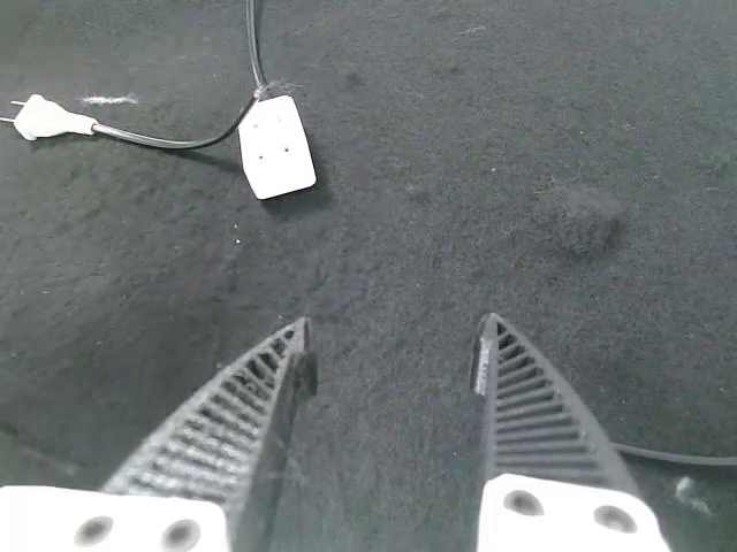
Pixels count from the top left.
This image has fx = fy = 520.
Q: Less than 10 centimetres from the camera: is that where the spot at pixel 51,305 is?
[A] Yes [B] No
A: [B]
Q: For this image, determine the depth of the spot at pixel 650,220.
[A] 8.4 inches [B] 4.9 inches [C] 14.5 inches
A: [A]
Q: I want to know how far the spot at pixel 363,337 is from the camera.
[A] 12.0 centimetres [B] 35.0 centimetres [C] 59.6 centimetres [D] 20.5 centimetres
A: [D]
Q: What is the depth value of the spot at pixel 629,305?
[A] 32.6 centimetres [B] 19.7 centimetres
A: [B]
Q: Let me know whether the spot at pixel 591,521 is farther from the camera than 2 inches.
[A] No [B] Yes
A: [B]
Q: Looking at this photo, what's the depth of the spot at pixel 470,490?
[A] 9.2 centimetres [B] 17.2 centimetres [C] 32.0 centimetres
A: [B]
